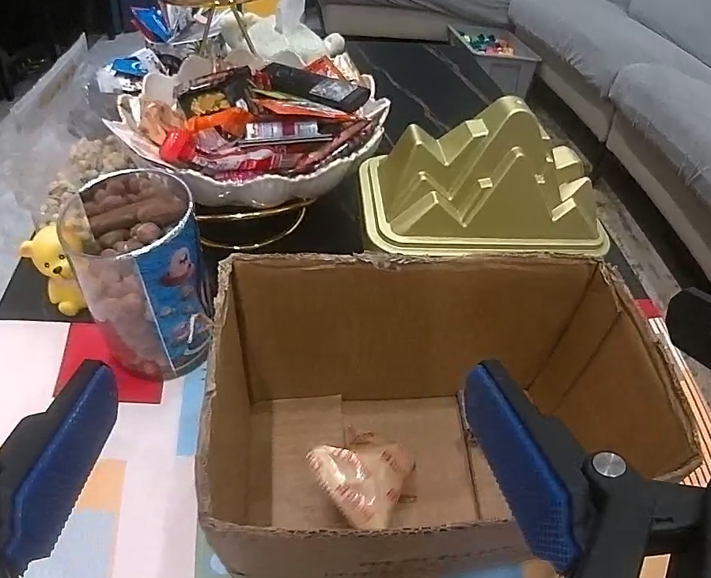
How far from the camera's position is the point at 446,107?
72.9cm

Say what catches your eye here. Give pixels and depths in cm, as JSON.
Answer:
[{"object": "box", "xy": [424, 329], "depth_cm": 30.9}, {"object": "colourful patterned mat", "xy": [9, 381], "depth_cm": 34.1}]

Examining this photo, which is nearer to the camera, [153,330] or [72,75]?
[153,330]

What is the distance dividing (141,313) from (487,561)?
10.85 inches

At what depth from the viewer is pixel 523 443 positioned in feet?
0.295

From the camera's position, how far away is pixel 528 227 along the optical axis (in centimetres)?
35.3

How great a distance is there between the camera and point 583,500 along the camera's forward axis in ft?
0.241

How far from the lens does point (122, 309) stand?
30.2 centimetres

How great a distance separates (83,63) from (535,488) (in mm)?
594

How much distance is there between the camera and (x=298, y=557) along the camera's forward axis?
0.187m

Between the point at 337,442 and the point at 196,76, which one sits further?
the point at 196,76

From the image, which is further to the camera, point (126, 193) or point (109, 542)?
point (126, 193)

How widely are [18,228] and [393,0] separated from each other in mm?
1480

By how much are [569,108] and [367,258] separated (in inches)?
63.02

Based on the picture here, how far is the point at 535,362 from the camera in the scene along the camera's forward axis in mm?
352

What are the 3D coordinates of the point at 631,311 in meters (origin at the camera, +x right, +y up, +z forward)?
(0.166, -0.018, 0.258)

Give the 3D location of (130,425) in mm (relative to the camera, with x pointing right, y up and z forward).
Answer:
(-169, -109, 337)

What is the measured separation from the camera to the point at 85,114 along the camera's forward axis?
437 millimetres
